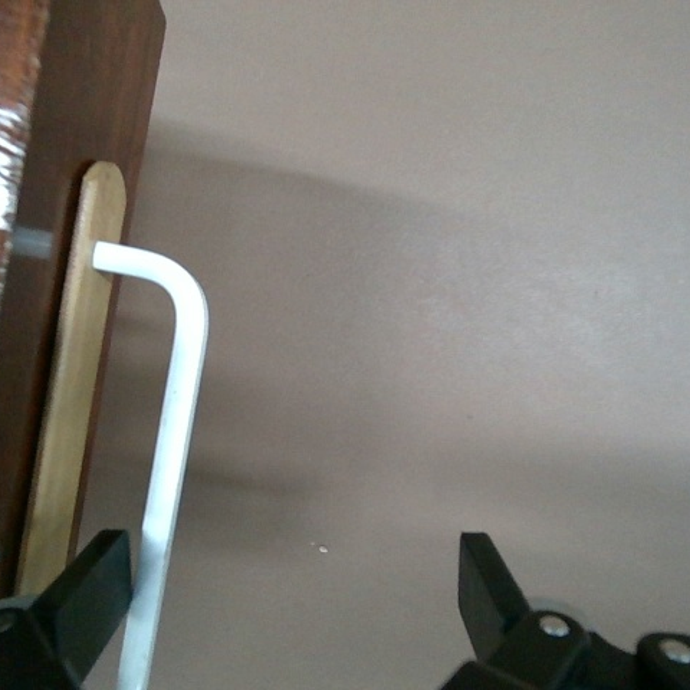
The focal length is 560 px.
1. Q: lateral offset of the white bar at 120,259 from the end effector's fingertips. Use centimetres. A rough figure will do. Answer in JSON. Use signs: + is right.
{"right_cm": -4}
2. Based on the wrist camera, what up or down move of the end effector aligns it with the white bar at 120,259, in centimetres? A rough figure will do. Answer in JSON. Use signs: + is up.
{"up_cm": 9}
